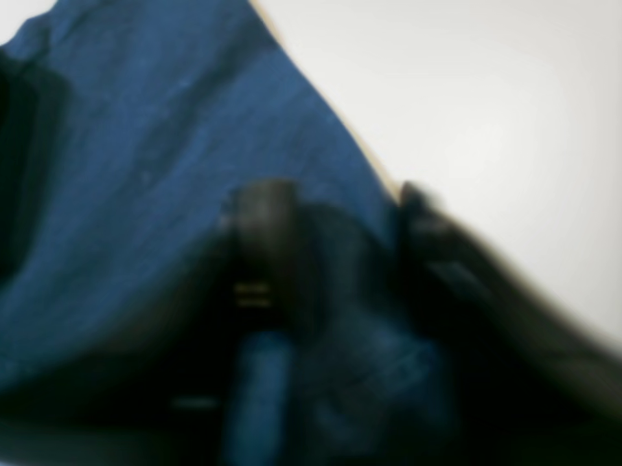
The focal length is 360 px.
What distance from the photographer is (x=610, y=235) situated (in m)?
0.104

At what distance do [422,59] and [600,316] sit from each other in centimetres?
10.3

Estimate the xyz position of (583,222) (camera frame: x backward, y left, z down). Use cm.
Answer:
(-10.6, -8.8, -0.3)

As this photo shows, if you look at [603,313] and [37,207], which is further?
[37,207]

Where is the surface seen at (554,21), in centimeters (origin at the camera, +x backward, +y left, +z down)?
(-11.7, -8.6, -7.5)

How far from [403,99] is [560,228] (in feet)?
0.222

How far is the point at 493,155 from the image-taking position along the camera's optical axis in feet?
0.373

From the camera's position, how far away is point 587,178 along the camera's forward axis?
107 mm

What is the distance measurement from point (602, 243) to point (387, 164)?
73 millimetres

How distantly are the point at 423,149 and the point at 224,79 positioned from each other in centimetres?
7.6

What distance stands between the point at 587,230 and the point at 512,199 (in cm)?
2.5

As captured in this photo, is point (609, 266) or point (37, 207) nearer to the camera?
point (609, 266)

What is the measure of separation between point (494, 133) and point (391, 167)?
37 mm

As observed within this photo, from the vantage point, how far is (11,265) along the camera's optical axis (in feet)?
0.450

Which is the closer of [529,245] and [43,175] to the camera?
[529,245]

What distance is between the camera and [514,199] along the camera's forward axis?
0.110 metres

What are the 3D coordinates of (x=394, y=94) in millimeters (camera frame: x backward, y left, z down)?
(-123, -30, -49)

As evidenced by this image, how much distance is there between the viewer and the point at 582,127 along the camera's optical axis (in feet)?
0.362

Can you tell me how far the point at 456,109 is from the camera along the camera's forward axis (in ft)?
0.388

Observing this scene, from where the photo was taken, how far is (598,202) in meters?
0.106

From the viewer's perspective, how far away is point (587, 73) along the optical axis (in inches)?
4.44
